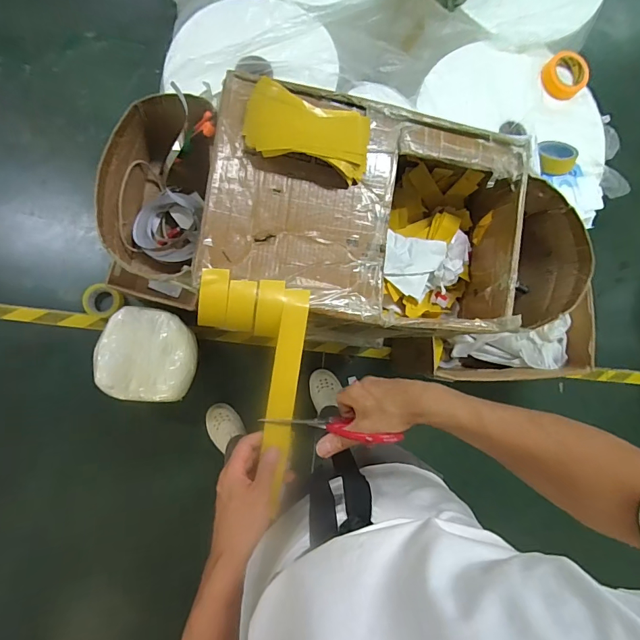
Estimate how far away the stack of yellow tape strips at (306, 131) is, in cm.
53.8
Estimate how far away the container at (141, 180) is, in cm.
62.3
